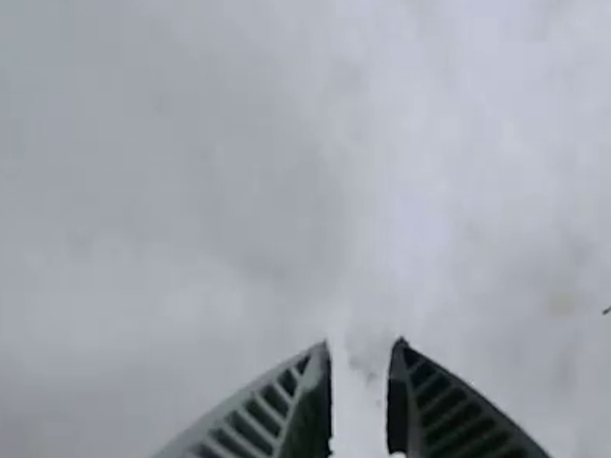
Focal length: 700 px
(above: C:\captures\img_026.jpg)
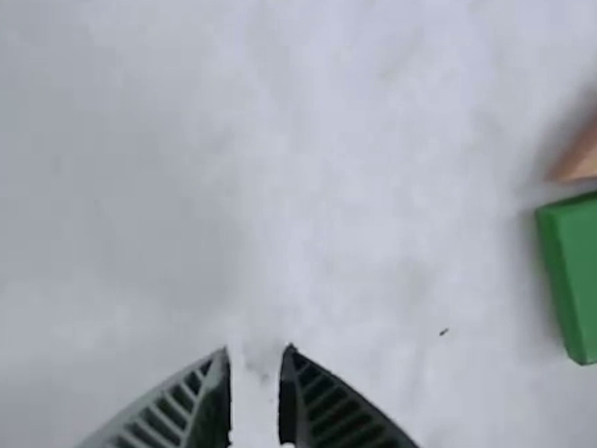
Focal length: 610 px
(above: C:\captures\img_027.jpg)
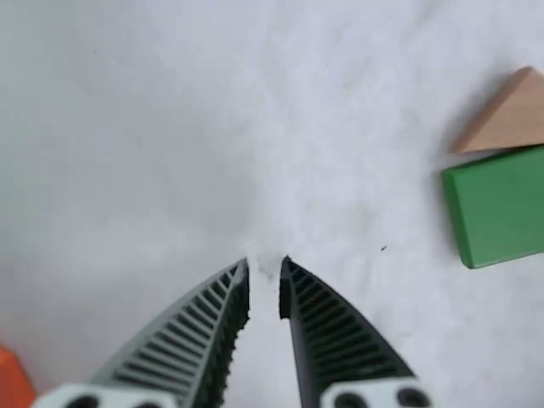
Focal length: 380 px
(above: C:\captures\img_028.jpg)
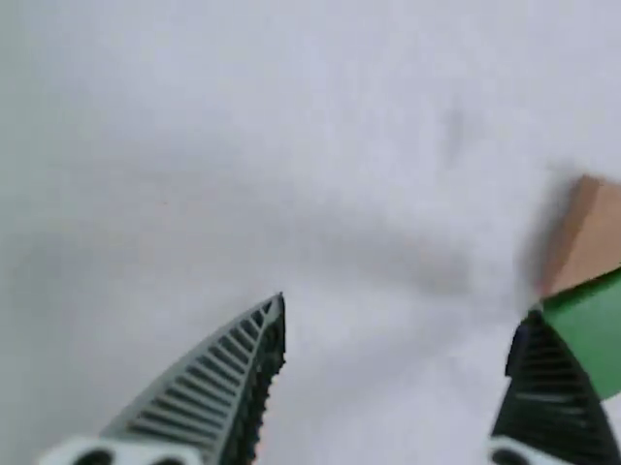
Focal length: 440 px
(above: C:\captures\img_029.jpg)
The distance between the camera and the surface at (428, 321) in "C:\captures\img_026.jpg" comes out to 5.4 in.
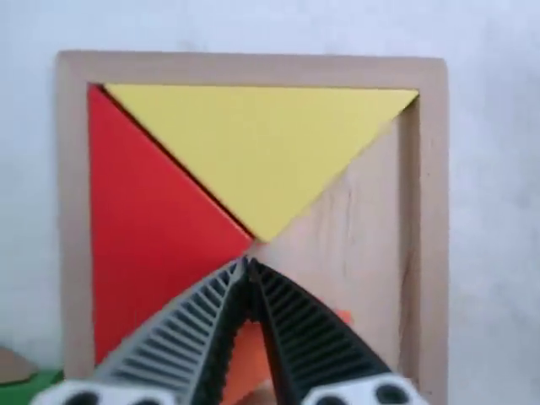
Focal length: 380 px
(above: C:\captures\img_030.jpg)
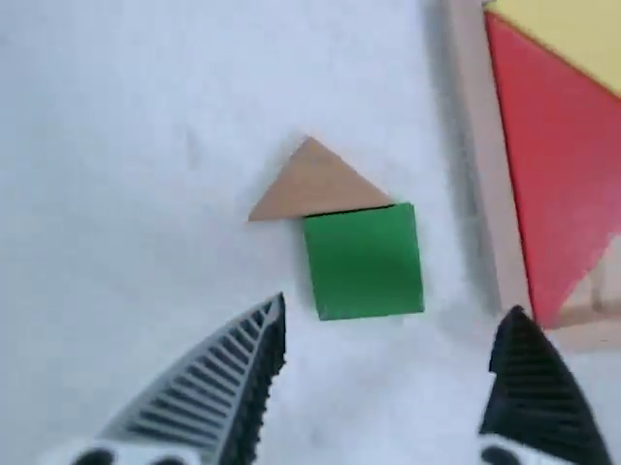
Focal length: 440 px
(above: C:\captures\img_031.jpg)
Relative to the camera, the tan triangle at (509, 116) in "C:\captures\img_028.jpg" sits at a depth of 4.6 in.
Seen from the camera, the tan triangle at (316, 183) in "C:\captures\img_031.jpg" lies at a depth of 5.5 in.
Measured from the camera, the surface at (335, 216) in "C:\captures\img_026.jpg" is 5.3 in away.
